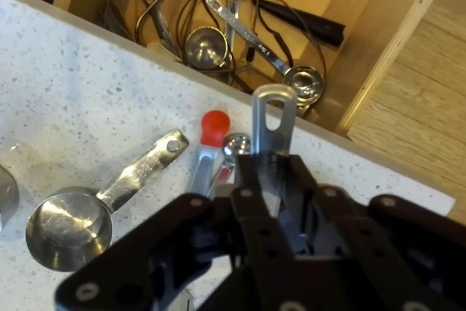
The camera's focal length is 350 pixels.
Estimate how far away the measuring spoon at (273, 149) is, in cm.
17.5
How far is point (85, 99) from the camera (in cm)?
23.6
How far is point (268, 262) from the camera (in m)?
0.086
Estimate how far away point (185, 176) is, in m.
0.255
